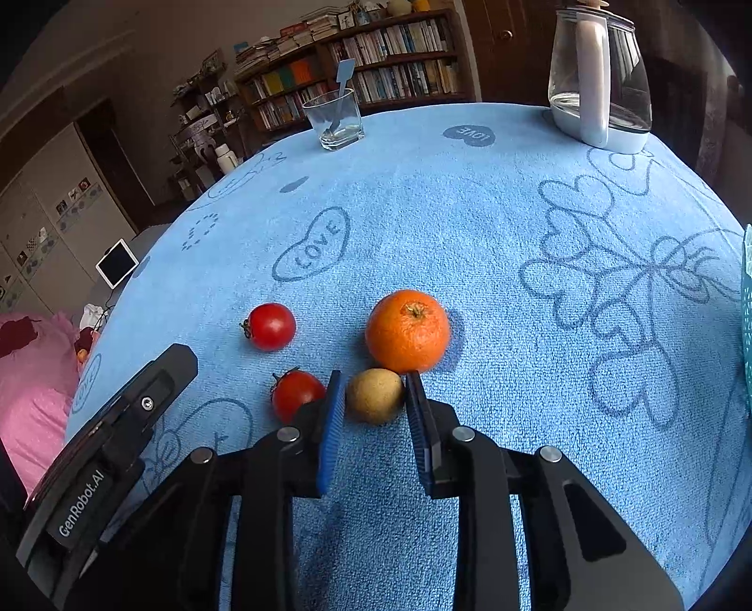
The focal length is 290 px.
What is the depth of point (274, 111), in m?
1.733
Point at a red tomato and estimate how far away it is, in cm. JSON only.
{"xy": [270, 327], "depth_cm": 15.3}
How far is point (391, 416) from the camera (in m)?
0.113
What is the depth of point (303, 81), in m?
1.465
